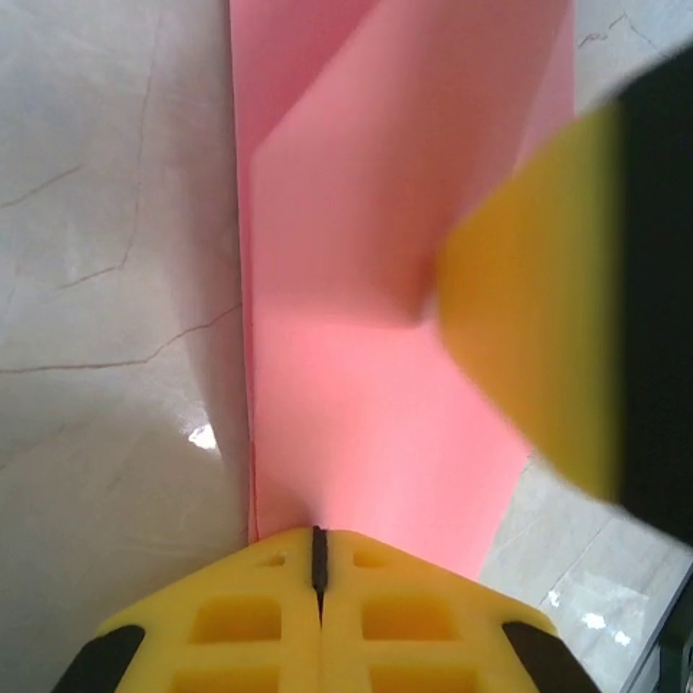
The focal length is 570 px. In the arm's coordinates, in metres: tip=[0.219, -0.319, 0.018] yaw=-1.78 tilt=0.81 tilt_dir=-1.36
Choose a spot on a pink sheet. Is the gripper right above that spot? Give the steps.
Pink sheet: at (386, 111)
Spot straight below the gripper: (309, 557)
Error right in the image ≈ 0.012 m
Error up in the image ≈ 0.071 m
Image right, in the arm's axes = (cos(yaw), sin(yaw)) = (cos(-1.78), sin(-1.78)) = (-0.208, -0.978)
Image up, in the arm's axes = (-sin(yaw), cos(yaw)) = (0.978, -0.208)
Move = error right × image right + error up × image up = 0.012 × (-0.208, -0.978) + 0.071 × (0.978, -0.208) = (0.067, -0.027) m
New position = tip + move = (0.219, -0.319) + (0.067, -0.027) = (0.286, -0.346) m
Length of the move = √(0.067² + (-0.027)²) = 0.072 m
Lined up (within 0.02 m)? 0.072 ≥ 0.02, so no
